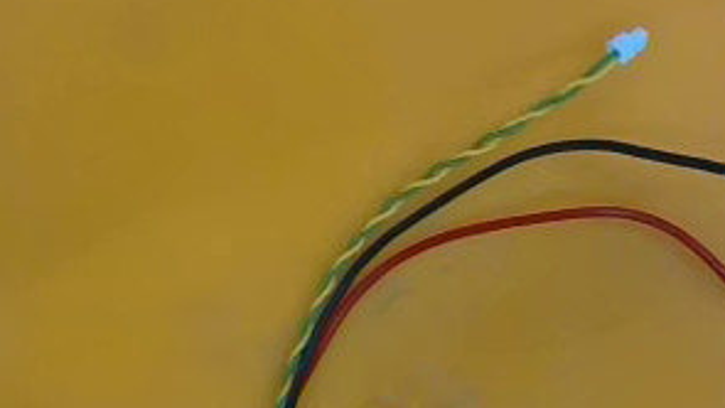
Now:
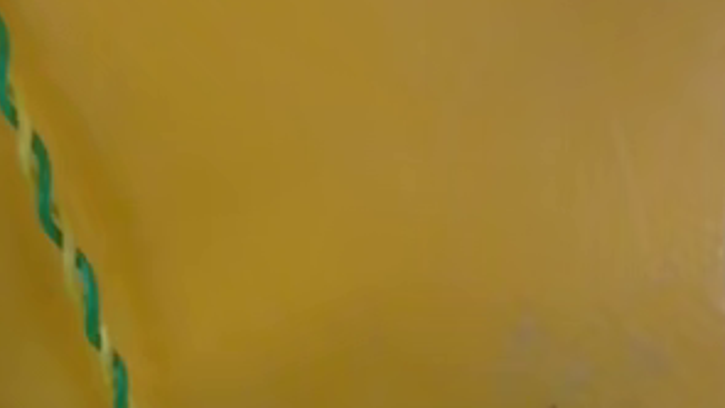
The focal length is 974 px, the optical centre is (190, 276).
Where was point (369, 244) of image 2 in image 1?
[359, 173]
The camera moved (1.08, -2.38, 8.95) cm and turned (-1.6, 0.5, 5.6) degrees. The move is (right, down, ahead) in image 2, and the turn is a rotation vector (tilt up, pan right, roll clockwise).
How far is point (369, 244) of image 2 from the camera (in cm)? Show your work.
Same point in image 1: (359, 173)
Lens distortion: small
Corrected for the turn = (359, 173) rotated by (1.6, -0.5, -5.6) degrees = (339, 130)
Disparity in y = 130 - 244 = -114 px
Pixels from centre = 130 - 276 = -146 px
Depth = (focal length * move down - pixels from centre * move ahead) / disparity = (974 * (-2.38) - (-146) * 8.95) / (-114) = (-2318.12 - (-1306.7)) / (-114) = -1011.42 / (-114) = 8.9 cm
